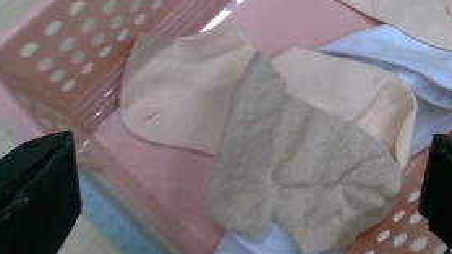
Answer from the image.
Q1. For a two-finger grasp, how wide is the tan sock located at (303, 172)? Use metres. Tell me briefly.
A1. Just about 0.098 meters.

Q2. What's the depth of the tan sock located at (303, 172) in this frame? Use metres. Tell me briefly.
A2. 0.195 meters from the camera.

